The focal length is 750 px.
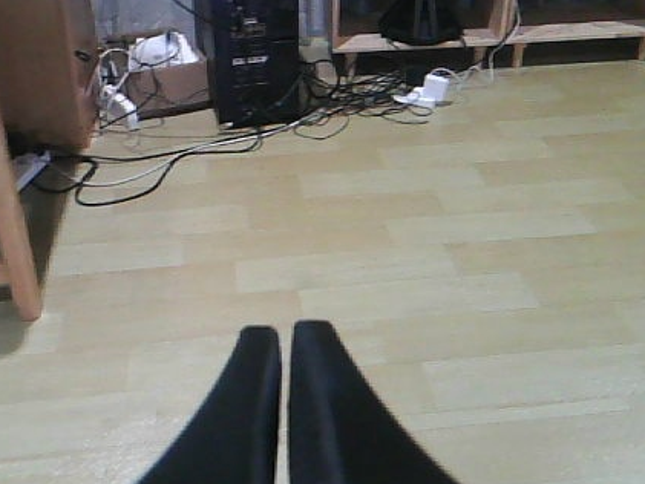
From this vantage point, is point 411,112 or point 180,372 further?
point 411,112

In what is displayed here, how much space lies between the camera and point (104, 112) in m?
2.23

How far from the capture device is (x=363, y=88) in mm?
2503

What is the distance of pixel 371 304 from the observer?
1.58 metres

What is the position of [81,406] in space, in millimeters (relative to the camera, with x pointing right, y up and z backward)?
(-405, -277, -1286)

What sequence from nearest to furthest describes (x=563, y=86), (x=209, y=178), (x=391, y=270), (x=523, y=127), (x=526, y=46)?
(x=391, y=270) < (x=209, y=178) < (x=523, y=127) < (x=563, y=86) < (x=526, y=46)

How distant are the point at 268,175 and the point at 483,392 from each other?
0.89 metres

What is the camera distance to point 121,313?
1482 mm

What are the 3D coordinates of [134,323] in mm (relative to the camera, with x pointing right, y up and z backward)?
(-362, -158, -1455)

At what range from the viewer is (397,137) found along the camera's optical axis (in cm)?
221.0

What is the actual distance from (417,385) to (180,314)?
46.8 centimetres

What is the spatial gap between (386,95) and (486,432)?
1.36 meters

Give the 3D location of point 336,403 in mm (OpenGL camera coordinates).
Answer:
(2, -20, -95)

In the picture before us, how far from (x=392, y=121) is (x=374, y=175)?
34.4cm

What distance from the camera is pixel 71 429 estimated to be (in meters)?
1.24

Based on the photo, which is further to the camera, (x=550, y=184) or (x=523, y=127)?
(x=523, y=127)

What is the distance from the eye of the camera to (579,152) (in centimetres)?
213.9

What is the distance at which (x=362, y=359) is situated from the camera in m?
1.45

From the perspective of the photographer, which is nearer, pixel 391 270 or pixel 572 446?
pixel 572 446

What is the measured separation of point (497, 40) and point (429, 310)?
1.36m

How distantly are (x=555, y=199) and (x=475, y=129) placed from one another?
1.375 ft

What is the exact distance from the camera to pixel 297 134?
2.23 meters

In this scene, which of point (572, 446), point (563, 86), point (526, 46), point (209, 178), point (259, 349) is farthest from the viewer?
point (526, 46)
